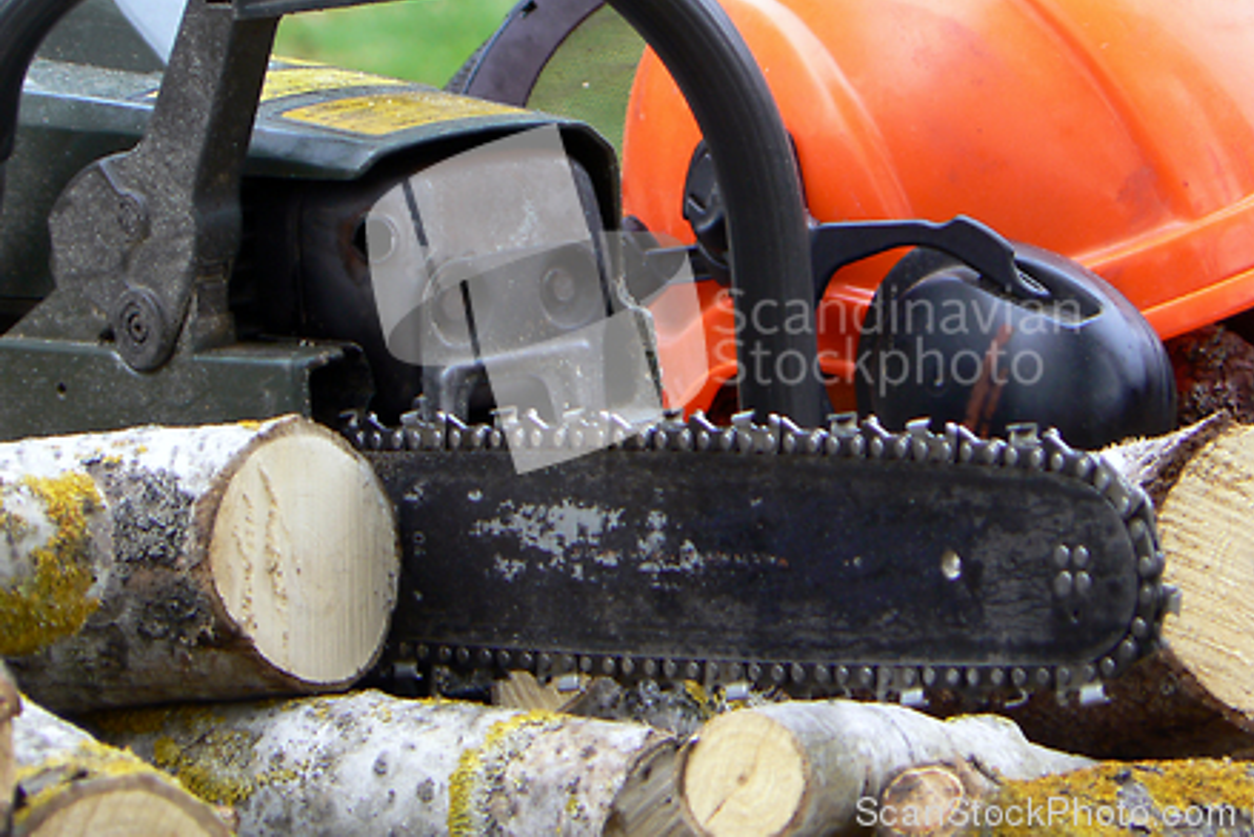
<question>Give me a length estimate for the yellow label on chainsaw at (x=392, y=112). Give it in cm. Spell it out.</question>
<answer>Ten centimetres.</answer>
<question>What is the distance between the camera and the chainsaw chain at (x=789, y=441)? Give it in cm. Spell it out.</question>
<answer>Ninety centimetres.</answer>
<question>I need the width of the chainsaw chain at (x=789, y=441). Give it in cm. Spell it out.</question>
<answer>Ten centimetres.</answer>
<question>Distance, the chainsaw chain at (x=789, y=441) to the yellow label on chainsaw at (x=392, y=112)? Give it in cm. Spell it out.</question>
<answer>Twenty-eight centimetres.</answer>
